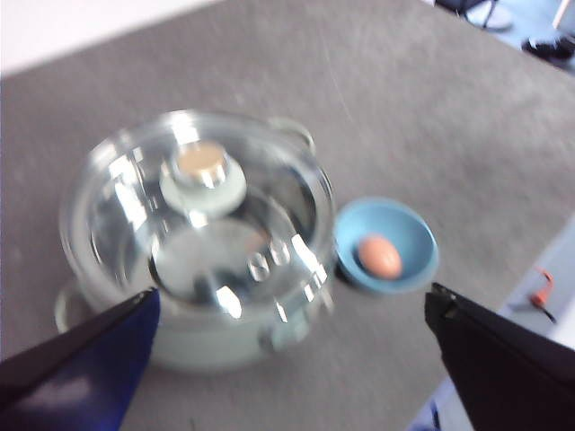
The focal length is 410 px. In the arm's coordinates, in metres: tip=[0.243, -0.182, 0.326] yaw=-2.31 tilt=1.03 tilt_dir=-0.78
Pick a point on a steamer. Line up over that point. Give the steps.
Steamer: at (198, 331)
Going straight down, the gripper lands: below the picture
Error right in the picture: about -0.061 m
Error up in the picture: about 0.062 m
Picture right, in the arm's axes = (cos(yaw), sin(yaw)) = (cos(-2.31), sin(-2.31)) = (-0.674, -0.739)
Picture up, in the arm's axes = (-sin(yaw), cos(yaw)) = (0.739, -0.674)
Move = error right * picture right + error up * picture up = -0.061 * (-0.674, -0.739) + 0.062 * (0.739, -0.674) = (0.087, 0.003) m
New position = tip + move = (0.243, -0.182) + (0.087, 0.003) = (0.330, -0.179) m
Distance to move = sqrt(0.087^2 + 0.003^2) = 0.087 m
Lined up before moving (within 0.02 m)? 0.087 >= 0.02, so no
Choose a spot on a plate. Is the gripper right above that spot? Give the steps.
Plate: at (400, 276)
Going straight down, the gripper lands: below the picture
Error right in the picture: about 0.142 m
Error up in the picture: about 0.178 m
Picture right, in the arm's axes = (cos(yaw), sin(yaw)) = (cos(-2.31), sin(-2.31)) = (-0.674, -0.739)
Picture up, in the arm's axes = (-sin(yaw), cos(yaw)) = (0.739, -0.674)
Move = error right * picture right + error up * picture up = 0.142 * (-0.674, -0.739) + 0.178 * (0.739, -0.674) = (0.036, -0.225) m
New position = tip + move = (0.243, -0.182) + (0.036, -0.225) = (0.279, -0.407) m
Distance to move = sqrt(0.036^2 + (-0.225)^2) = 0.228 m
Lined up (within 0.02 m)? 0.228 >= 0.02, so no
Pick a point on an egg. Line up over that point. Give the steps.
Egg: at (380, 257)
Going straight down, the gripper lands: below the picture
Error right in the picture: about 0.119 m
Error up in the picture: about 0.196 m
Picture right, in the arm's axes = (cos(yaw), sin(yaw)) = (cos(-2.31), sin(-2.31)) = (-0.674, -0.739)
Picture up, in the arm's axes = (-sin(yaw), cos(yaw)) = (0.739, -0.674)
Move = error right * picture right + error up * picture up = 0.119 * (-0.674, -0.739) + 0.196 * (0.739, -0.674) = (0.065, -0.220) m
New position = tip + move = (0.243, -0.182) + (0.065, -0.220) = (0.308, -0.402) m
Distance to move = sqrt(0.065^2 + (-0.220)^2) = 0.229 m
Lined up before moving (within 0.02 m)? 0.229 >= 0.02, so no
